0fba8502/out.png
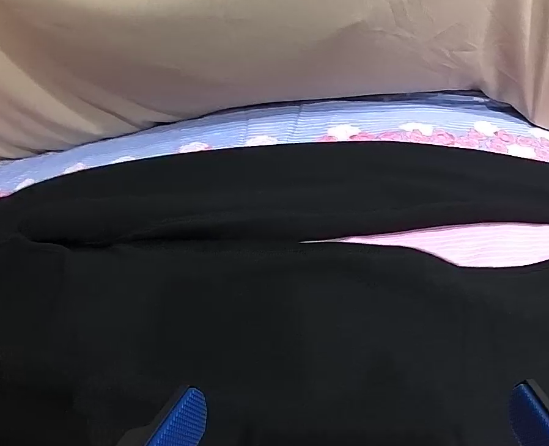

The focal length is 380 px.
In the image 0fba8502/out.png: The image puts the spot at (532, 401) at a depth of 3.1 in.
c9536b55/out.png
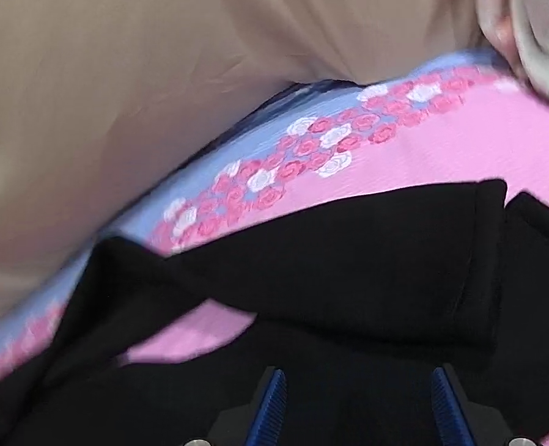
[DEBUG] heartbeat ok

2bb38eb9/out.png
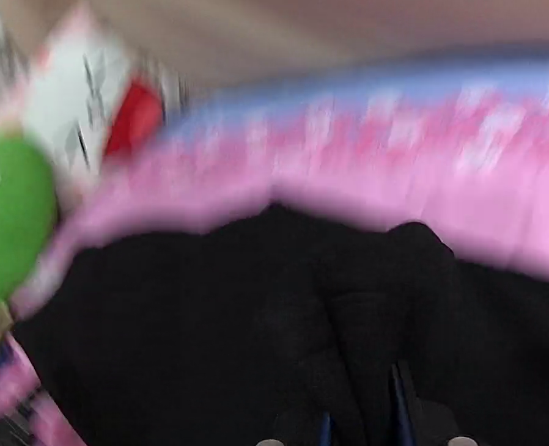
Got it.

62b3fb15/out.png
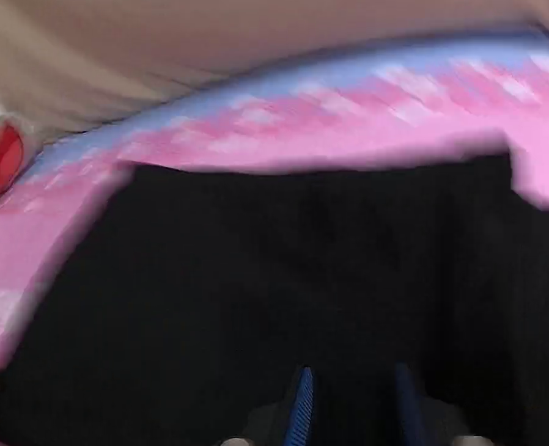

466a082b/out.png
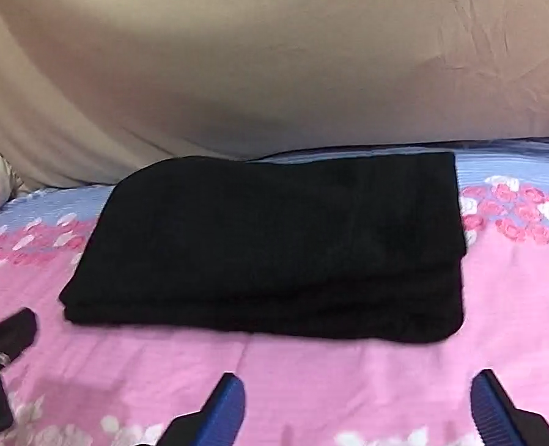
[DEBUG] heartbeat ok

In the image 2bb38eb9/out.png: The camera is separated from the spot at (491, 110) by 11.9 in.
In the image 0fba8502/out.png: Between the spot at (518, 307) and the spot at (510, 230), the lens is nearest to the spot at (518, 307).
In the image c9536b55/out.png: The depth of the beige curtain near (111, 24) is 14.1 in.
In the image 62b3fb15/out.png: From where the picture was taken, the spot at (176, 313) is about 8.2 in away.
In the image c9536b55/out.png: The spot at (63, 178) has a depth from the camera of 18.2 in.
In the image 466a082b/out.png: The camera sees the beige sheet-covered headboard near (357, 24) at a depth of 11.7 in.
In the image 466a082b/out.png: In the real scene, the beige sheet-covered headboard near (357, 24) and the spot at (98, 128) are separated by 14.5 in, point to point.
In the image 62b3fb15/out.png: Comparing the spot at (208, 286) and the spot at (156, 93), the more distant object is the spot at (156, 93).
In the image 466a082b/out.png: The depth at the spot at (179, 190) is 11.6 in.
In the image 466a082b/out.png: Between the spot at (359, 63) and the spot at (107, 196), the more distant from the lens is the spot at (107, 196).
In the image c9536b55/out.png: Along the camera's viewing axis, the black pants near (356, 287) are 8.1 in out.
